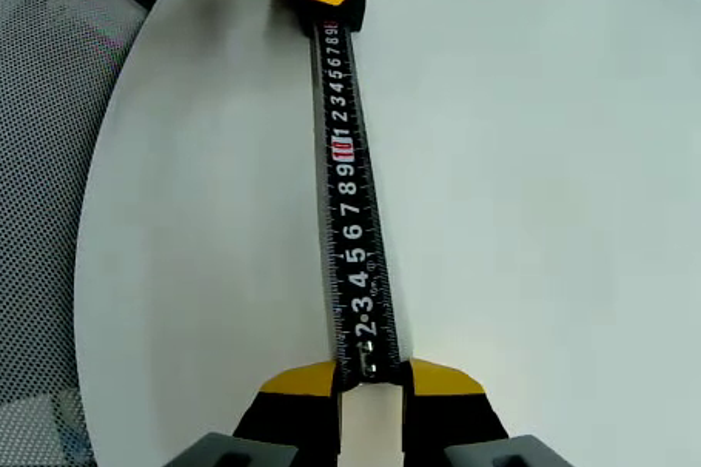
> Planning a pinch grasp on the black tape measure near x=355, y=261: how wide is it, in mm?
22 millimeters
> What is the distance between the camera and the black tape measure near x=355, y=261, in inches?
4.8 inches
